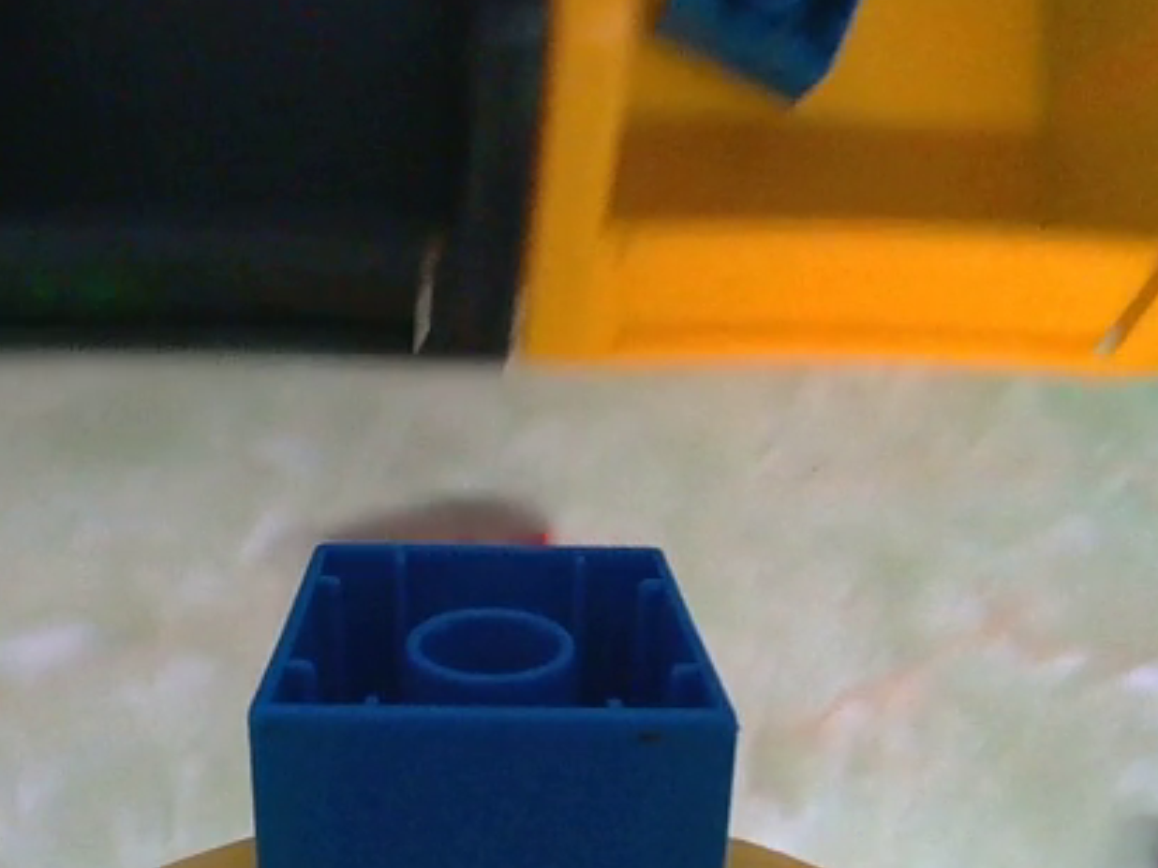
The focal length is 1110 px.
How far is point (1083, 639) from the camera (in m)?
0.230
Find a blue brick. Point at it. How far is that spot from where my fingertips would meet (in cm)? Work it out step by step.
Where the fingertips would meet: at (487, 833), depth ≈ 9.5 cm
Blue brick: at (496, 728), depth ≈ 6.7 cm
Forward = object depth - fingertip depth = 6.7 - 9.5 = -2.8 cm
Right of the fingertips ≈ 0.0 cm
Down from the fingertips ≈ -1.5 cm
Straight-line distance = √(forward² + right² + down²) = √((-2.8)² + 0.0² + (-1.5)²) = 3.2 cm
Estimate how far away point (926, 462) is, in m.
0.227
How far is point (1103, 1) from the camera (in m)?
0.204
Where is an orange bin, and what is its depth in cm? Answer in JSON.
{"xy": [1097, 96], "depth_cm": 20.6}
